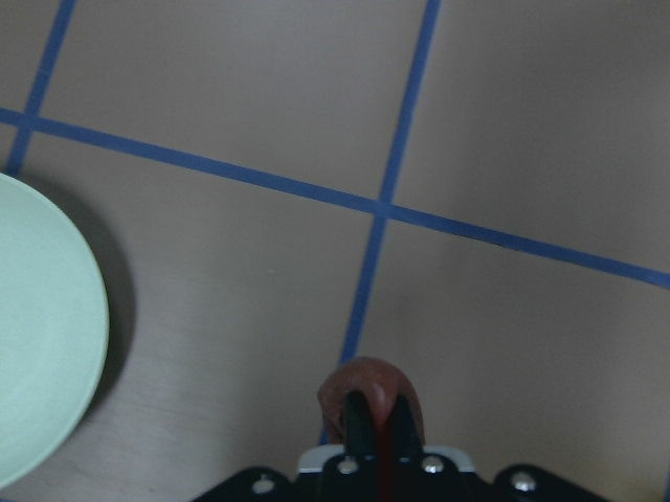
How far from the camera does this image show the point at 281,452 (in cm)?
31.4

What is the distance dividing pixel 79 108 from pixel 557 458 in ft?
1.302

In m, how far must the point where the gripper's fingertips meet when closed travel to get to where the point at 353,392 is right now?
0.014

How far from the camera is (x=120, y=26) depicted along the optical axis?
0.325 metres

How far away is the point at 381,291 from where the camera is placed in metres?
0.326

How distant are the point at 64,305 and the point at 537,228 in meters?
0.317

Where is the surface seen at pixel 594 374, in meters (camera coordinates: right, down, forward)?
(0.175, 0.086, 0.333)

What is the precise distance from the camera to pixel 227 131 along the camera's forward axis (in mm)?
326

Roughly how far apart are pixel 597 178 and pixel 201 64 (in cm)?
28.7

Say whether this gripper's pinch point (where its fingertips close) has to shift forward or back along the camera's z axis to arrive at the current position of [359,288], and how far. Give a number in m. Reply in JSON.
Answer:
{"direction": "forward", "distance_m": 0.165}

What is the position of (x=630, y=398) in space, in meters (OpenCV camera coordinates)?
(0.201, 0.103, 0.334)

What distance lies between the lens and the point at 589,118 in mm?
346

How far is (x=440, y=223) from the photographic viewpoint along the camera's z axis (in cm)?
33.2

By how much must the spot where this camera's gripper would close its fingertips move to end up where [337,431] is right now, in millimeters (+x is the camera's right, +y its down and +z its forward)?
(-13, 5, 9)

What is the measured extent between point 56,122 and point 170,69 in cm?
8.2

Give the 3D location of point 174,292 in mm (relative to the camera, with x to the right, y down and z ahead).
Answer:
(-108, 28, 316)

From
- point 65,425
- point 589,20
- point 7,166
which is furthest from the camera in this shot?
point 589,20

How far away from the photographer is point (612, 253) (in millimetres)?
340

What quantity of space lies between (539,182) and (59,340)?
33.5cm

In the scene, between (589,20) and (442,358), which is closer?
(442,358)

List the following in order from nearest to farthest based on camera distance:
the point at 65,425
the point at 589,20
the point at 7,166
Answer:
the point at 65,425 → the point at 7,166 → the point at 589,20

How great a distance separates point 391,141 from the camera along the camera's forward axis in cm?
33.4

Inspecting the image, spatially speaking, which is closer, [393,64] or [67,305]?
[67,305]

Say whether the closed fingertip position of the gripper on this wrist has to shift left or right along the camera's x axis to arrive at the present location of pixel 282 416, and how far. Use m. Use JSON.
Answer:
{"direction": "left", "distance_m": 0.049}

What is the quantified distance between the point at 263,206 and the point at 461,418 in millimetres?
194

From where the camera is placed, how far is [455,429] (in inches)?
12.73

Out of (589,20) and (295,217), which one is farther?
(589,20)
